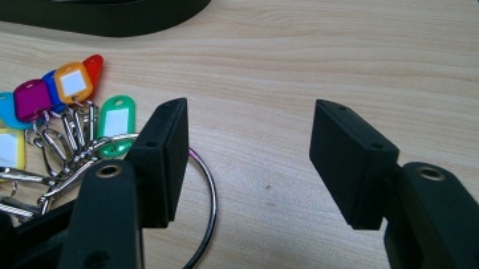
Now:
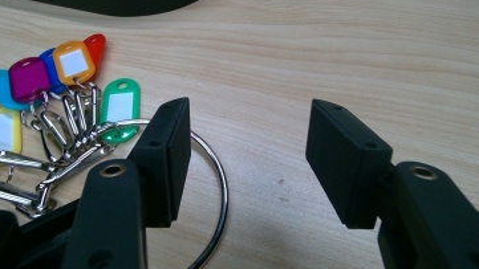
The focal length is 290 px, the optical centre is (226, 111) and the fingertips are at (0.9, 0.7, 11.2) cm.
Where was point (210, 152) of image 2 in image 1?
[200, 161]
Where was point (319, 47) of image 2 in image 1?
[305, 57]
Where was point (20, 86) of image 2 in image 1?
[24, 107]
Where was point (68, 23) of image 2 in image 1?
[68, 45]
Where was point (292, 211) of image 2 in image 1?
[279, 215]
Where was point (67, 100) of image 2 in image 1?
[66, 118]
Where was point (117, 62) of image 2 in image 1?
[114, 81]
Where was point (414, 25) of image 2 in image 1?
[398, 32]
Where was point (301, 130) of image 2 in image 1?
[288, 138]
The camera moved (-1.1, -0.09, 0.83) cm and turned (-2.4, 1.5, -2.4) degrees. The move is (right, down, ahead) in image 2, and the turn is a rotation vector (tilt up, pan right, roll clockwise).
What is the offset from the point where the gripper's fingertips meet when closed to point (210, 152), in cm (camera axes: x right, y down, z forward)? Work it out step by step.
Same point in image 1: (200, 161)
Lens distortion: small
With the camera's turn undone = (200, 161) rotated by (2.4, -1.5, 2.4) degrees = (191, 147)
Shift in x = 191 - 210 = -19 px
Pixels from centre = 191 - 226 = -35 px
Depth = (focal length × move right - pixels from centre × move ahead) / shift = (290 × (-1.1) - (-35) × 0.83) / (-19) = (-319 - (-29.05)) / (-19) = -289.95 / (-19) = 15.3 cm
Right of the camera = (x - centre x) × depth / focal length = (210 - 226) × 15.3 / 290 = -0.8 cm
Down from the camera = (y - centre y) × depth / focal length = (152 - 111) × 15.3 / 290 = 2.2 cm
From the fingertips = (right, down, depth) - fingertips = (-0.8, 2.2, 15.3) - (0.9, 0.7, 11.2) = (-1.7, 1.5, 4.1) cm
If I closed now, would that point be between the fingertips? no
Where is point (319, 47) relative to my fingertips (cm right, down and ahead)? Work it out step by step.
Same point in image 1: (305, 57)
Lens distortion: small
With the camera's turn undone = (305, 57) rotated by (2.4, -1.5, 2.4) degrees = (300, 48)
Shift in x = 300 - 319 = -19 px
Pixels from centre = 300 - 226 = 74 px
Depth = (focal length × move right - pixels from centre × move ahead) / shift = (290 × (-1.1) - 74 × 0.83) / (-19) = (-319 - 61.42) / (-19) = -380.42 / (-19) = 20.0 cm
Right of the camera = (x - centre x) × depth / focal length = (319 - 226) × 20.0 / 290 = 6.4 cm
Down from the camera = (y - centre y) × depth / focal length = (47 - 111) × 20.0 / 290 = -4.4 cm
From the fingertips = (right, down, depth) - fingertips = (6.4, -4.4, 20.0) - (0.9, 0.7, 11.2) = (5.5, -5.1, 8.8) cm
If I closed now, would that point be between the fingertips? no
